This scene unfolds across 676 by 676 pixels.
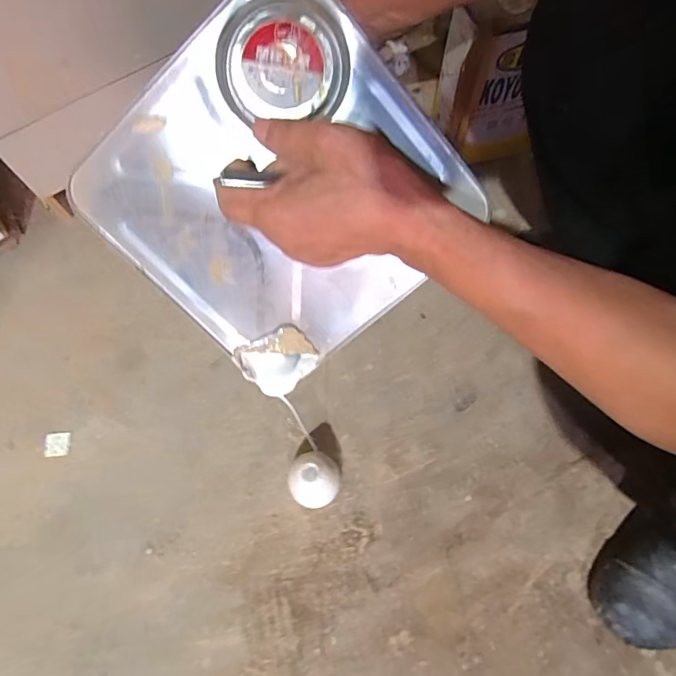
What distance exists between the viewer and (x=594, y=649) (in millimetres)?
552

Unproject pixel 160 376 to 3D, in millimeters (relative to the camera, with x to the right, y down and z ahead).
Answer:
(-251, 53, 664)

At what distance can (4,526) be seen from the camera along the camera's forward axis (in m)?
0.598

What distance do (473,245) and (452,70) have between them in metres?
0.550

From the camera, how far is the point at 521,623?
1.830 ft

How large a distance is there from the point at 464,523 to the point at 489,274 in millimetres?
425

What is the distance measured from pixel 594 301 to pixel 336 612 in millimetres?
466

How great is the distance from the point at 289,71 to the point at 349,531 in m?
0.508

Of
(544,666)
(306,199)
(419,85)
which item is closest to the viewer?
(306,199)

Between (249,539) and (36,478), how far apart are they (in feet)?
0.967

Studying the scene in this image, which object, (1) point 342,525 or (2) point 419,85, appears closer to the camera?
(1) point 342,525

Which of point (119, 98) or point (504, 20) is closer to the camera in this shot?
point (504, 20)

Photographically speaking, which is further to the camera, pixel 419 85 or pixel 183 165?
pixel 419 85

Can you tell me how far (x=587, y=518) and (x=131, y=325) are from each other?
664 millimetres

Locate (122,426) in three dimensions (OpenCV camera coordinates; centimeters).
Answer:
(-29.5, 12.0, 64.7)

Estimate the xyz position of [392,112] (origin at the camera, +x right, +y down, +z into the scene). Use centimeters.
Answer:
(3.9, -16.1, 32.5)

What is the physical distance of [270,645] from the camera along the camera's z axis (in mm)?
553

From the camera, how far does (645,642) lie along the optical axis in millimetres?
538

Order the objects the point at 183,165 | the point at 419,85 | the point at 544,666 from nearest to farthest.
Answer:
the point at 183,165 → the point at 544,666 → the point at 419,85

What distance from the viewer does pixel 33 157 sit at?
2.151 feet

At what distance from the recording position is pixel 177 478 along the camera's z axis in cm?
62.0

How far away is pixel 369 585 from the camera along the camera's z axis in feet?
1.879

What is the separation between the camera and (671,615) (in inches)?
20.90
